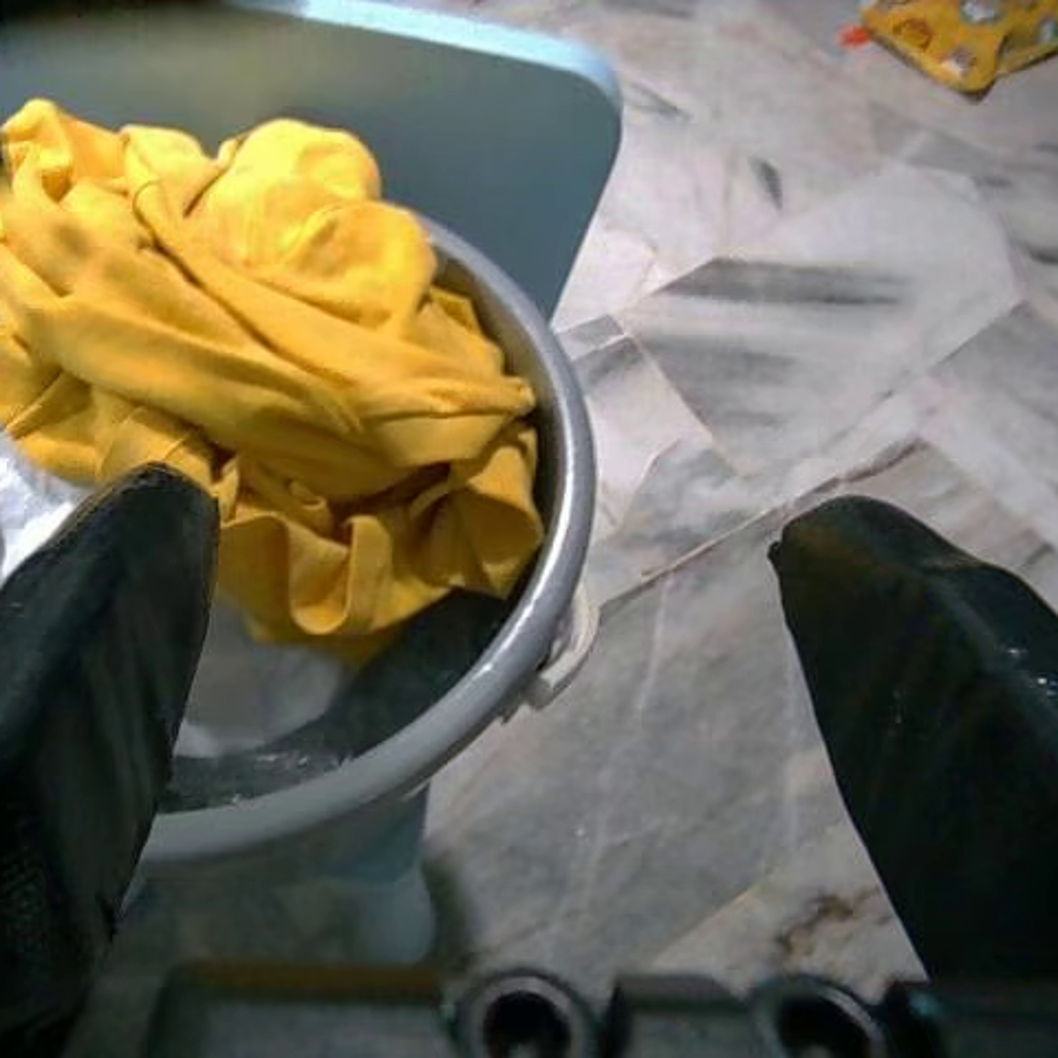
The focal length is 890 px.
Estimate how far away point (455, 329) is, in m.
0.365
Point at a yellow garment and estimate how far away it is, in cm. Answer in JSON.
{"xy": [232, 318], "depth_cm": 31.3}
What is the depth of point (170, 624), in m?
0.087
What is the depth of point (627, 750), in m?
0.882
